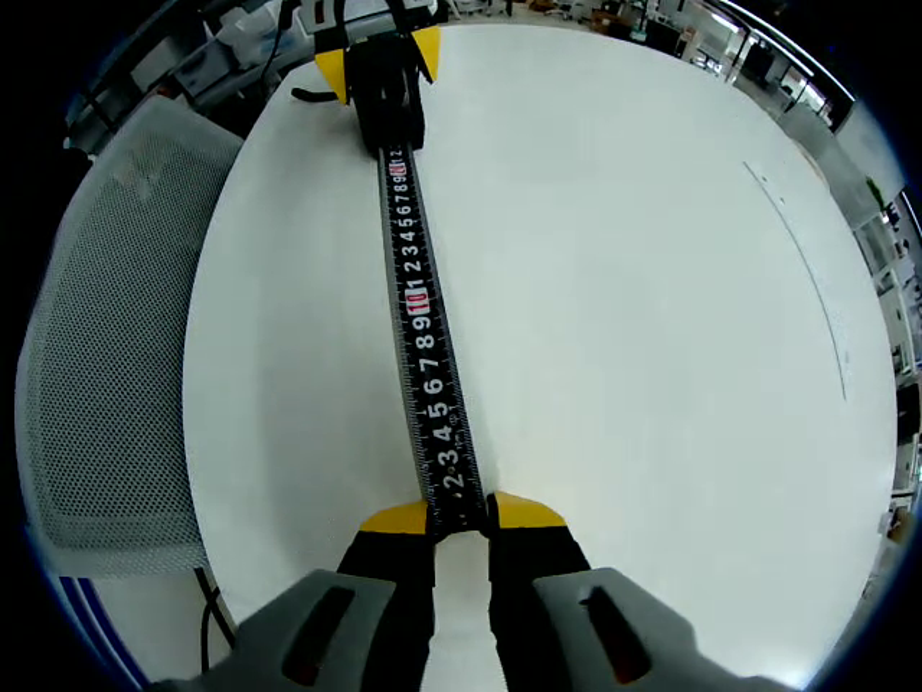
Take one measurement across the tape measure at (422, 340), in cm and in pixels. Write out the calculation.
Real size ≈ 2.2 cm
Edge pixels: (397, 345), (448, 335)
Apparent size = √((448 - 397)² + (345 - 335)²) = 52 px
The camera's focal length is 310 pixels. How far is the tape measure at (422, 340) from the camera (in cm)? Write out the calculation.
Distance from the camera = focal length · real size / apparent size = 310 · 2.2 / 52 = 13.1 cm
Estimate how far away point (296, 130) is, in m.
0.205
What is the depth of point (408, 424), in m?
0.129
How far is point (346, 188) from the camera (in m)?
0.173
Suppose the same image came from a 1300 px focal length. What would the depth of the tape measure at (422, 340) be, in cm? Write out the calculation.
Distance from the camera = focal length · real size / apparent size = 1300 · 2.2 / 52 = 55.0 cm
